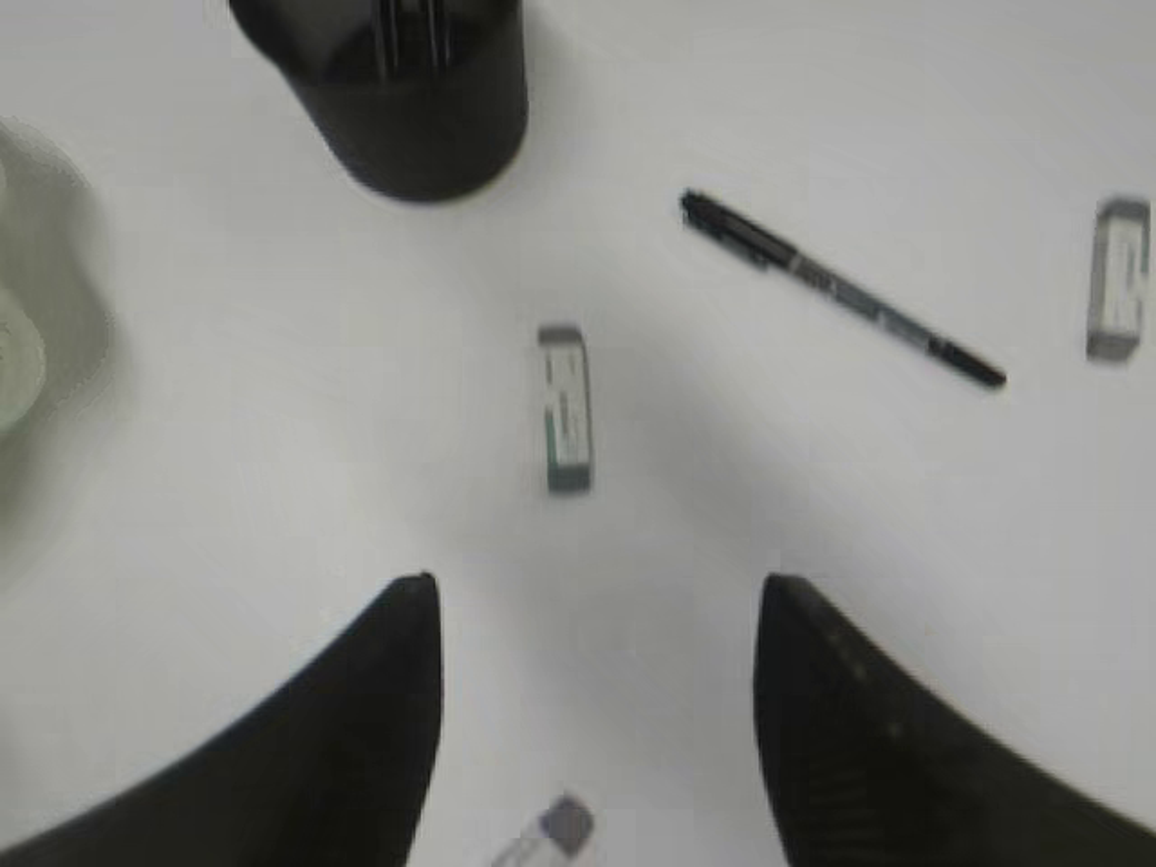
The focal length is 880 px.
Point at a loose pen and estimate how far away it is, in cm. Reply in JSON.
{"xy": [840, 288], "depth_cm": 33.3}
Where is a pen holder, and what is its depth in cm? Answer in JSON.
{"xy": [423, 93], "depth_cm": 29.0}
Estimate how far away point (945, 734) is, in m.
0.08
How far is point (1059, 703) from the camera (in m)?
0.31
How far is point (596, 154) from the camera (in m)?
0.35
